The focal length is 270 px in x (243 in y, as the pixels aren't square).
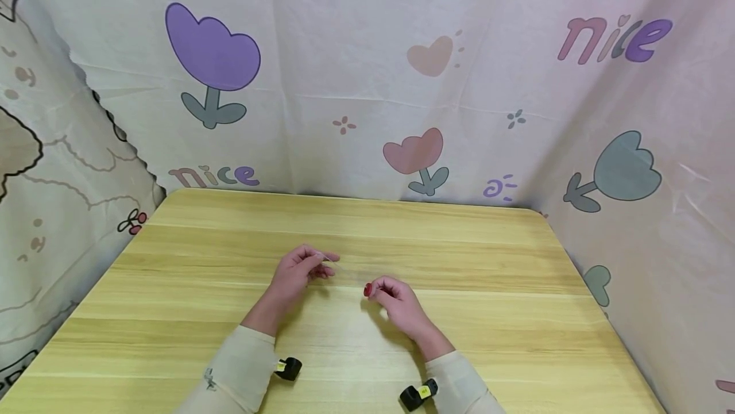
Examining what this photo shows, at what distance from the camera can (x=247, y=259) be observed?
0.552 metres

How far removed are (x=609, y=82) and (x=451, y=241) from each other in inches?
18.45

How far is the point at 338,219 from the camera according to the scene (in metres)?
0.654

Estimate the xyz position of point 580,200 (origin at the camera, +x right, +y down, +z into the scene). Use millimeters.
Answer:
(482, -13, 622)

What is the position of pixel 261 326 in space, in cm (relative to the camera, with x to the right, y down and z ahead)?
(-16.5, 19.6, 38.8)

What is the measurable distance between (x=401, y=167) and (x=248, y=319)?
463 mm

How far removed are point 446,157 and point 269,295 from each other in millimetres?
512

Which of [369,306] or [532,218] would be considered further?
[532,218]

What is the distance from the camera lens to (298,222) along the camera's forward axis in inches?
24.99

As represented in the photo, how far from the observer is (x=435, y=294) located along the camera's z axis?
21.39 inches

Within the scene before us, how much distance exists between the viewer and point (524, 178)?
71.5 cm

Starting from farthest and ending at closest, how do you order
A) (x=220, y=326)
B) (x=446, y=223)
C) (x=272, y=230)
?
(x=446, y=223)
(x=272, y=230)
(x=220, y=326)

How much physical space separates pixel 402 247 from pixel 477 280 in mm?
178

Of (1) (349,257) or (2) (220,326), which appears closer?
(2) (220,326)

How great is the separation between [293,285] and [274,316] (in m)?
0.055

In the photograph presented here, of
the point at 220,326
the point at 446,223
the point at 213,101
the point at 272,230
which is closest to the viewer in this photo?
the point at 220,326

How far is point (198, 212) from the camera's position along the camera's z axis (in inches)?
25.00

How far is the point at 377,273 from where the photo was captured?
0.562 meters

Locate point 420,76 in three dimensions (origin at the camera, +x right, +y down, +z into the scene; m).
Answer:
(0.087, -0.270, 0.502)

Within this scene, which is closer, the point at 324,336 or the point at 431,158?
the point at 324,336

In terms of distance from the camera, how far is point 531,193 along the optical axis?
755 millimetres

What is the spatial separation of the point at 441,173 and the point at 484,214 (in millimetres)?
185

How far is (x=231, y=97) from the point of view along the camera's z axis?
1.684 feet
